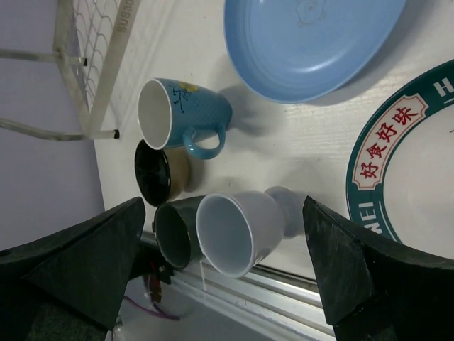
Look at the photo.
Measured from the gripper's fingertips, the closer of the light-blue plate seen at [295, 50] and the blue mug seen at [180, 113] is the blue mug.
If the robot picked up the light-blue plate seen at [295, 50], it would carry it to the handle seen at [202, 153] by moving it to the left in the frame.
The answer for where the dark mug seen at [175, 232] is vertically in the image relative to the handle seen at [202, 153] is down.
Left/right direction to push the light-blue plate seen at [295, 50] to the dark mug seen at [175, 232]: left.
